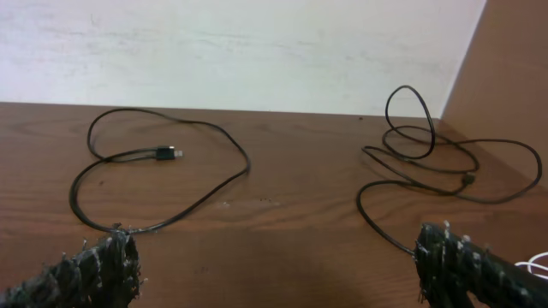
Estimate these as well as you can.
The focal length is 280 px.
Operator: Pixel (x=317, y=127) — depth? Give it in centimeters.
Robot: The depth is 58.1 centimeters.
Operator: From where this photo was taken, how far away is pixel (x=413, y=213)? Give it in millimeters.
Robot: The camera is 377 millimeters from pixel (x=413, y=213).
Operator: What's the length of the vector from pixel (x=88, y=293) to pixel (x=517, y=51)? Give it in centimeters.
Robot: The distance is about 70.0 centimeters.
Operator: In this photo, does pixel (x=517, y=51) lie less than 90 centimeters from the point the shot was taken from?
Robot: yes
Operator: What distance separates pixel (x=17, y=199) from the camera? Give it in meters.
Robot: Roughly 0.327 meters.
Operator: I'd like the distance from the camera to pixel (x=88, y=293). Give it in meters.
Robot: Pixel (x=88, y=293) sits about 0.073 meters away.
